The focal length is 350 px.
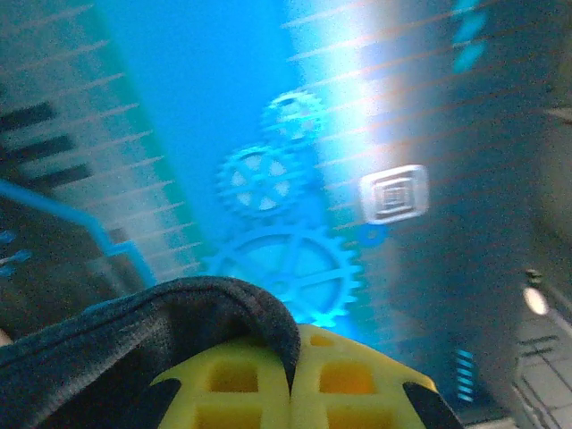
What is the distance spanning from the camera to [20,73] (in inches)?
16.21

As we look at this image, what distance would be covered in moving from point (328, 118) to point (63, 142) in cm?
35.4

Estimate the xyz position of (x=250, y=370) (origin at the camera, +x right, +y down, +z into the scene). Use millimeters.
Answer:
(-7, 32, 71)

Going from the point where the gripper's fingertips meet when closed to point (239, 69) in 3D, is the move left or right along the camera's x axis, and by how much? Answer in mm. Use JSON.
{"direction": "left", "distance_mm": 59}

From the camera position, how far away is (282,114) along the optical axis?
0.46 meters

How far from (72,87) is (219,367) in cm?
47.2

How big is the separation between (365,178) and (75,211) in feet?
1.41

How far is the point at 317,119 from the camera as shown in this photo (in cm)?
46.8

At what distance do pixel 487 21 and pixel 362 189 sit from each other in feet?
0.85

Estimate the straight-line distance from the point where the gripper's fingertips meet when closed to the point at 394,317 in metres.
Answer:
0.63

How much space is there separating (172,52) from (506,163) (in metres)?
0.49

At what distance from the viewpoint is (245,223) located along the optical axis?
0.54 m

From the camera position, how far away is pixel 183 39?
0.41m

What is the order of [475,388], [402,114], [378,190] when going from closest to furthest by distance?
[402,114] → [378,190] → [475,388]

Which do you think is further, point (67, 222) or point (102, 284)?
point (102, 284)

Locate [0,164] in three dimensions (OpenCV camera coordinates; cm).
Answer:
(-38.3, -6.6, 46.2)

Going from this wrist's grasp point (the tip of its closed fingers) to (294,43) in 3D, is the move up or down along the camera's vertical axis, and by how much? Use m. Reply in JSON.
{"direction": "up", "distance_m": 0.241}

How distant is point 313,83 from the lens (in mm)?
444

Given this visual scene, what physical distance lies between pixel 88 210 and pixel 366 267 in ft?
1.48

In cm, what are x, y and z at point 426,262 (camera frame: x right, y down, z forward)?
(24.6, 8.4, 60.5)

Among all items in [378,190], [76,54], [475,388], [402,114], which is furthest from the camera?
[475,388]

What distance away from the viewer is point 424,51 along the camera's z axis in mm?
433

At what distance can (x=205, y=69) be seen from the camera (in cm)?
42.7

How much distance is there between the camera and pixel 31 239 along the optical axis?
1.706ft

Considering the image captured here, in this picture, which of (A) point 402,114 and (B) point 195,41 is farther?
(A) point 402,114

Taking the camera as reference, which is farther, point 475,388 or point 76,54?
point 475,388

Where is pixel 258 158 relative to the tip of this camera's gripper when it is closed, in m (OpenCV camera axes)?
(-0.040, -0.112, 0.396)
